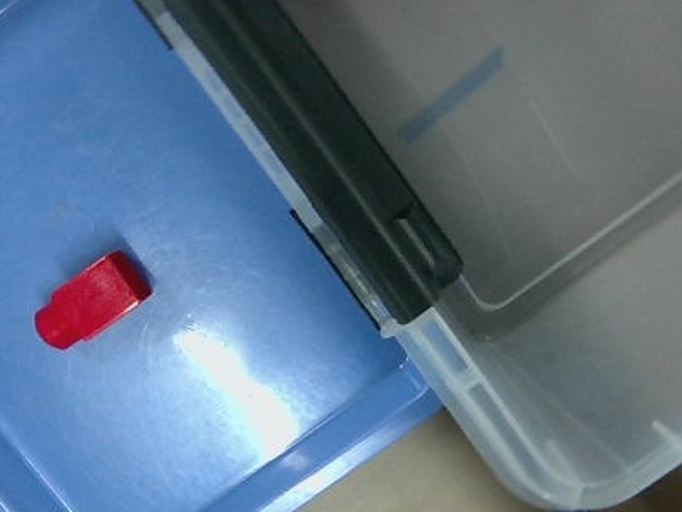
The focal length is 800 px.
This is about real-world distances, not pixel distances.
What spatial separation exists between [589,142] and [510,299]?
0.097 metres

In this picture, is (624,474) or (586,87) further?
(586,87)

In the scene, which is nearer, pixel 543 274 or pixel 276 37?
pixel 276 37

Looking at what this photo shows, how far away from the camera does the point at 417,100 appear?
44.0cm

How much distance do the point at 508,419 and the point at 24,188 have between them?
290 mm

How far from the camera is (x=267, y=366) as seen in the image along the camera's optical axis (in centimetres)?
45.0

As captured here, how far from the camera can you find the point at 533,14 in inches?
17.30

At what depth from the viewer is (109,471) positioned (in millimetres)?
450

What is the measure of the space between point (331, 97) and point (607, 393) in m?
0.176

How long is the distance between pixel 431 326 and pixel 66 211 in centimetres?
24.5

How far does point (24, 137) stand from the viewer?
42.7 centimetres

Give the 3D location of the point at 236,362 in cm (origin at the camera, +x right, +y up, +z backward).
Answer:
(-5.9, -6.1, -44.8)

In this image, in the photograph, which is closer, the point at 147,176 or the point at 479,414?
the point at 479,414

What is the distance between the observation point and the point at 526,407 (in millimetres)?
312

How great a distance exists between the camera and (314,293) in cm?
44.7

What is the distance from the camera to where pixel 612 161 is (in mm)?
451

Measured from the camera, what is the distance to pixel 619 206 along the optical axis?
454mm

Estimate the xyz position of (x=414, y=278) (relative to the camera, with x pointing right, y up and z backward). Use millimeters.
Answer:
(25, -8, -273)

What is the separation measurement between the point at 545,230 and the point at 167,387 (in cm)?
23.1

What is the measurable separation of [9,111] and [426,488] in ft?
1.034

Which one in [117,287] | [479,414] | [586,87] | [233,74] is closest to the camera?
[233,74]

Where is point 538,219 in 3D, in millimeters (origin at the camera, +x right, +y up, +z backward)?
(111, 20, -452)

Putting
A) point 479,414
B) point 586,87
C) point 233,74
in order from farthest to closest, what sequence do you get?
point 586,87 → point 479,414 → point 233,74
